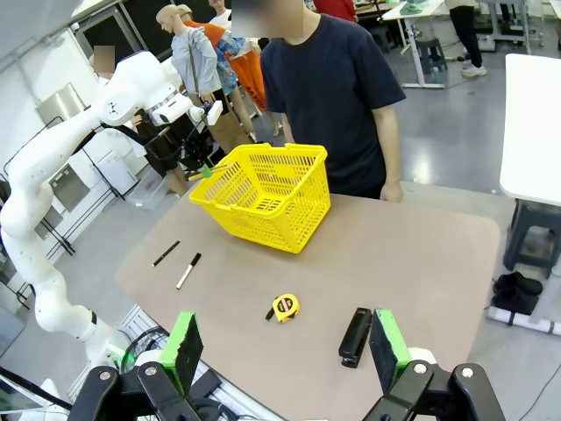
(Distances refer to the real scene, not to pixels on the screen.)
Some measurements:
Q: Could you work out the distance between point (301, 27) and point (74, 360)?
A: 286.5 cm
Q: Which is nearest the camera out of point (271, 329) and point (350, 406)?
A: point (350, 406)
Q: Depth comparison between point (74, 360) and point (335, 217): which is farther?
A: point (74, 360)
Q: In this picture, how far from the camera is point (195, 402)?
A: 75.7 cm
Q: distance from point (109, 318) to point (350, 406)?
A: 251.6 cm
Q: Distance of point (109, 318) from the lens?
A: 236.6 cm
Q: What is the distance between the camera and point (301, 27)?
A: 73.7 cm
